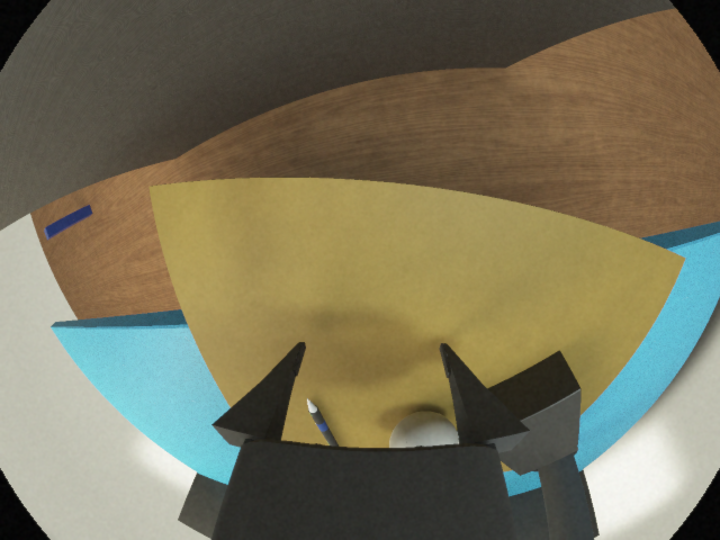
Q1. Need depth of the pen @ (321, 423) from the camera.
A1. I'd say 20.2 centimetres.

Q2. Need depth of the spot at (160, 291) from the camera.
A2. I'd say 138.9 centimetres.

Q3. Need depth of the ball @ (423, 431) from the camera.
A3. I'd say 15.6 centimetres.

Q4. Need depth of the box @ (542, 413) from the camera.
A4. I'd say 12.5 centimetres.

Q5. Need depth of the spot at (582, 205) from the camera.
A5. I'd say 86.3 centimetres.

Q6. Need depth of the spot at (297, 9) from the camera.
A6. I'd say 22.6 centimetres.

